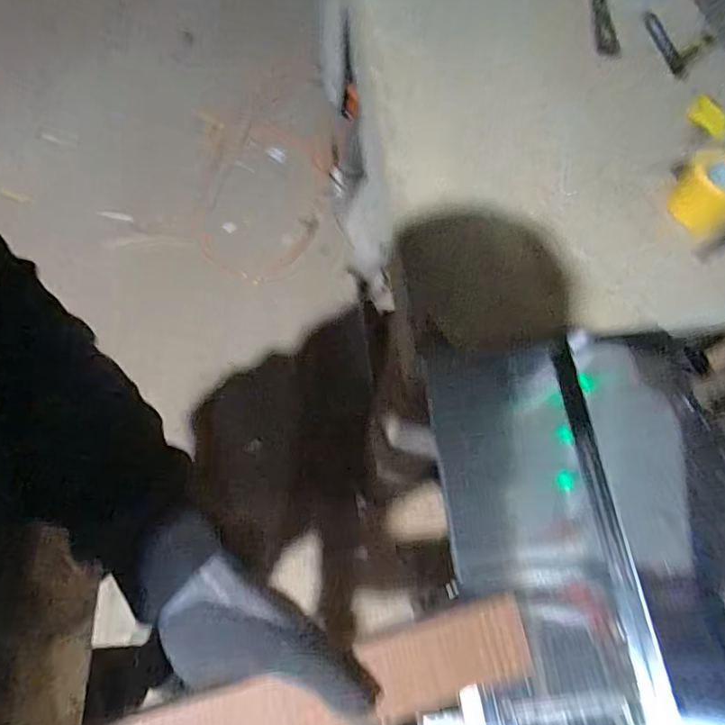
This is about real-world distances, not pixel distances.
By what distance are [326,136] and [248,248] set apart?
473mm

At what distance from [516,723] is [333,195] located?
1.612m

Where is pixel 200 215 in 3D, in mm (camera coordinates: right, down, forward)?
(-592, -536, 1850)

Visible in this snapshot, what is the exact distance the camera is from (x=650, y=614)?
0.711 m

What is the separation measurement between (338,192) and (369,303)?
0.827 m

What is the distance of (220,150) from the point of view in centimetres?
174.3

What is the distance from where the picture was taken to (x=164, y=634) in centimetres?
32.9

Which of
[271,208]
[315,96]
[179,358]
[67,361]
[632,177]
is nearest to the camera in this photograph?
[67,361]

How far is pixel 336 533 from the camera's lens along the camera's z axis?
4.342ft

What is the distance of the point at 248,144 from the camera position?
1.744 metres

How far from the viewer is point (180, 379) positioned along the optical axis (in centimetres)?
157.4

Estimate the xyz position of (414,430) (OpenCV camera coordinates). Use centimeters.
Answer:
(10.0, 13.1, 98.7)

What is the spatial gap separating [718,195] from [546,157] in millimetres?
188

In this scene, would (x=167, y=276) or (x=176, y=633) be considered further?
(x=167, y=276)

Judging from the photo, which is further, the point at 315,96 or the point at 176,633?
the point at 315,96

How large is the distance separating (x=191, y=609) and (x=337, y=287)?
4.261ft

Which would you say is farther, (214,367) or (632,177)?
(214,367)

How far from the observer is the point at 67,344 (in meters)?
0.366

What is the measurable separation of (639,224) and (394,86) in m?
0.777

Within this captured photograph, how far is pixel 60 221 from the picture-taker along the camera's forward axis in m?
1.616

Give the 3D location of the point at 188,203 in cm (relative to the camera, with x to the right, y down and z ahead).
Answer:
(-63.7, -58.4, 185.4)

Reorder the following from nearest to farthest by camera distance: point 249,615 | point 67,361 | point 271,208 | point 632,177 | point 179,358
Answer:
point 249,615, point 67,361, point 632,177, point 179,358, point 271,208

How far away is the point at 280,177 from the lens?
1727 millimetres
